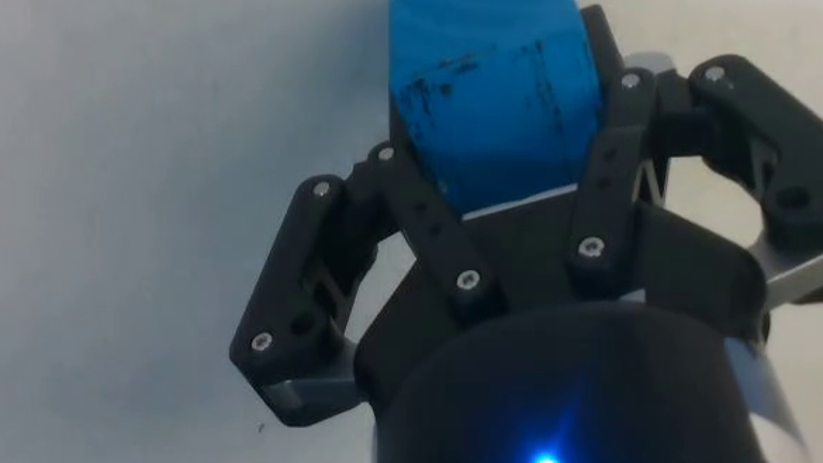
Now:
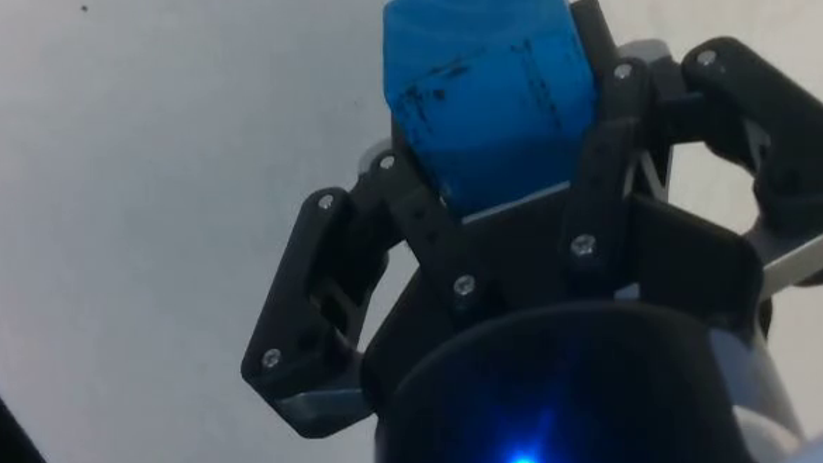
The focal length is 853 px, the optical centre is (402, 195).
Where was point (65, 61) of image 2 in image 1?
out of view
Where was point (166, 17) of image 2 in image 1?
out of view
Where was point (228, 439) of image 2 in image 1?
[57, 306]
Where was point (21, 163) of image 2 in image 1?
out of view
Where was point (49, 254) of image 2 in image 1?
out of view
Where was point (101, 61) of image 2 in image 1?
out of view
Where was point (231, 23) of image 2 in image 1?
out of view
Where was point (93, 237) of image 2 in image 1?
out of view
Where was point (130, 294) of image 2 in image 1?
out of view
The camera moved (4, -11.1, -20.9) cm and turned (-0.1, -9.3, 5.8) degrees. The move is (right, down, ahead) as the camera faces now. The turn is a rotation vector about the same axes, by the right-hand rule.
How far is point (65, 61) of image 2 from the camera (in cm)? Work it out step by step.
Same point in image 1: out of view, so can't triangulate
Estimated depth ≈ 41.5 cm
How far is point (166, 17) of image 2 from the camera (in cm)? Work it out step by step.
Same point in image 1: out of view, so can't triangulate
Estimated depth ≈ 39.9 cm
